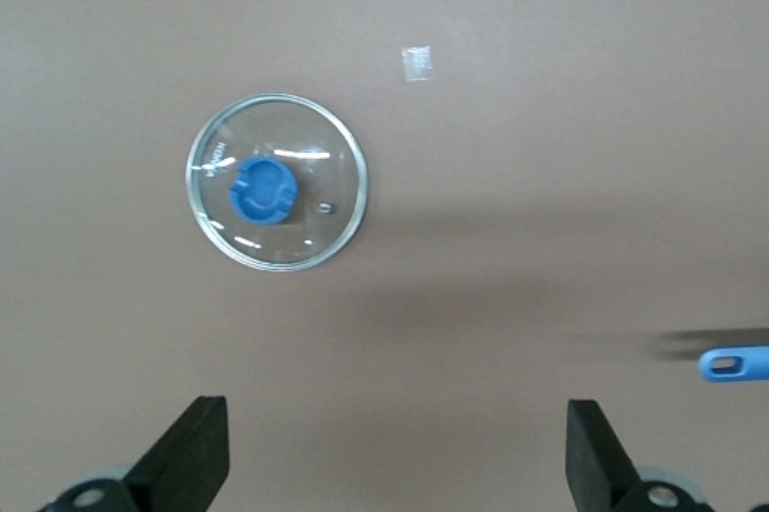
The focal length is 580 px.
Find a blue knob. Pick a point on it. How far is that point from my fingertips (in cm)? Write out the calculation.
Where the fingertips would meet: pixel (400, 411), depth ≈ 16.4 cm
Blue knob: pixel (262, 195), depth ≈ 51.1 cm
Forward = object depth - fingertip depth = 51.1 - 16.4 = 34.7 cm
Right of the fingertips ≈ -14.5 cm
Down from the fingertips ≈ -6.1 cm
Total distance = √(forward² + right² + down²) = √(34.7² + (-14.5)² + (-6.1)²) = 38.1 cm
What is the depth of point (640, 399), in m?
0.577
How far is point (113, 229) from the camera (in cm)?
56.6
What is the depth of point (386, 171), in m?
0.551
